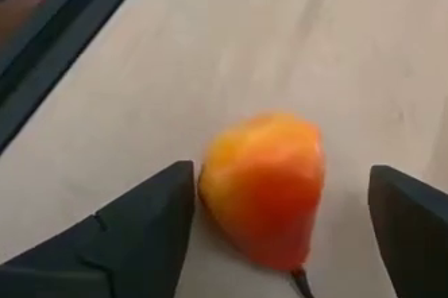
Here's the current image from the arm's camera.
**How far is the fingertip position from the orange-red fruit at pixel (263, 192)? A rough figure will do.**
15 millimeters

